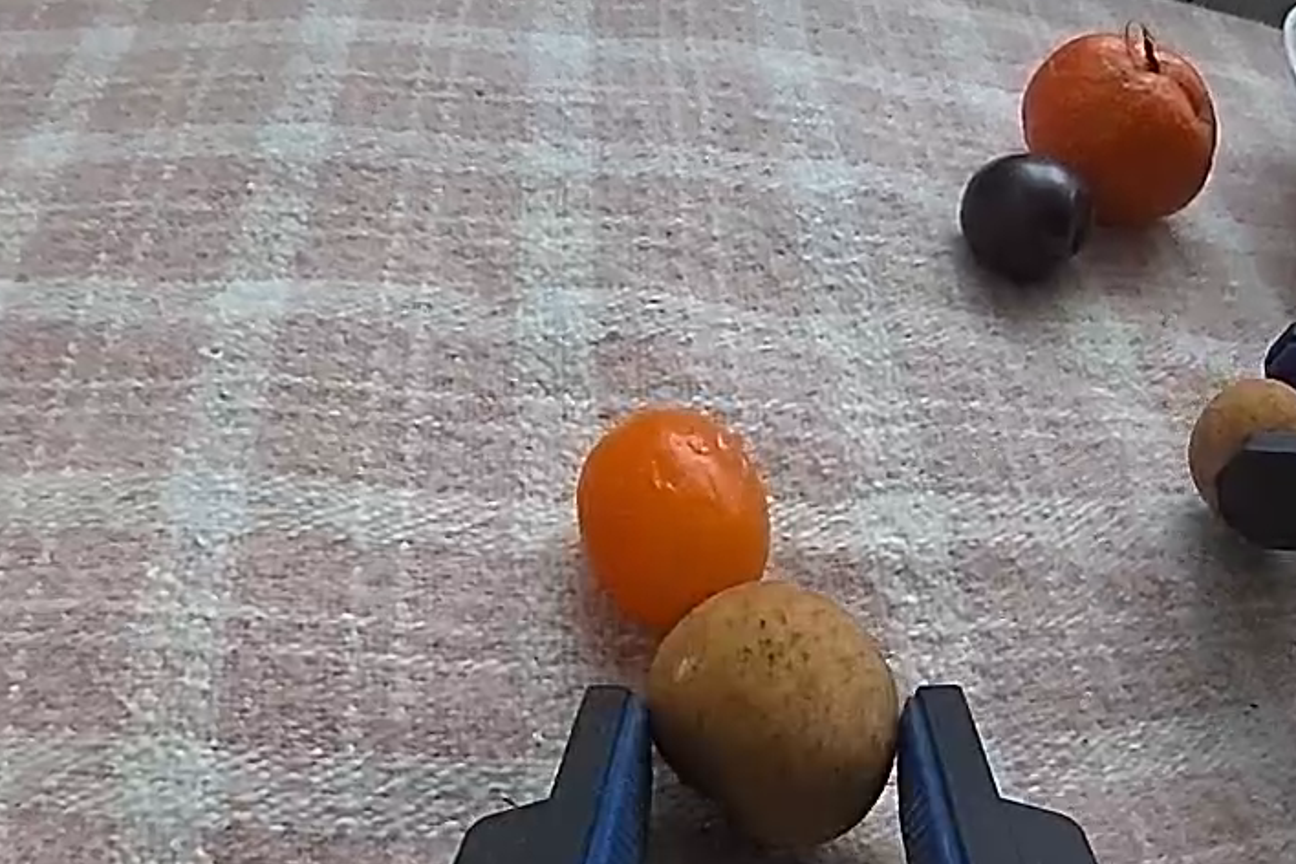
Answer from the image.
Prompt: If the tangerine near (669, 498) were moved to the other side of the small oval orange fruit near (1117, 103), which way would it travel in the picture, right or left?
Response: Right

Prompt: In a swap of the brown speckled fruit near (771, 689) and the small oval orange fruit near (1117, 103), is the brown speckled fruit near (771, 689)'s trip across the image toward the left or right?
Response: Right

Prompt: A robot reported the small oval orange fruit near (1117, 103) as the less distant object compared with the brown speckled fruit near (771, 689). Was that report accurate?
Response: No

